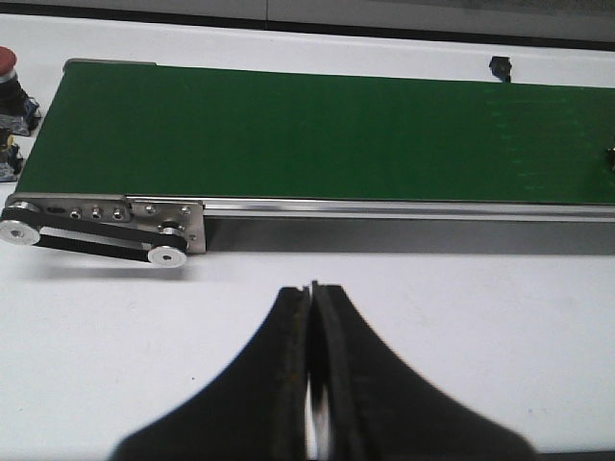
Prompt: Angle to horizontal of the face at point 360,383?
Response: 47°

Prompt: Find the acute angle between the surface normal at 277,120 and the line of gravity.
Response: 0°

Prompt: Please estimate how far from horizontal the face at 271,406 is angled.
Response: 50°

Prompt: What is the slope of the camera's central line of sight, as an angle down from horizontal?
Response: 54°

